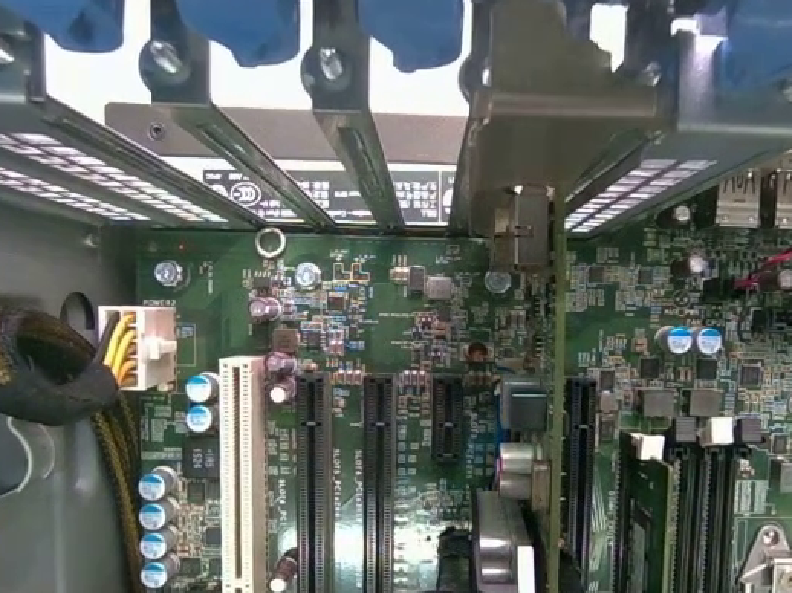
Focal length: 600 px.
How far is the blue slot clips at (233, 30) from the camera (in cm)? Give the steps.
Real size ≈ 1.1 cm
Endpoints: (196, 30), (298, 30)
Apparent size = 298 - 196 = 102 px
Depth = focal length × real size / apparent size = 600 × 1.1 / 102 = 6.5 cm
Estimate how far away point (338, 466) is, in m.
0.19
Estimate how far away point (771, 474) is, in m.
0.20
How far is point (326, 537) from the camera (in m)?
0.19
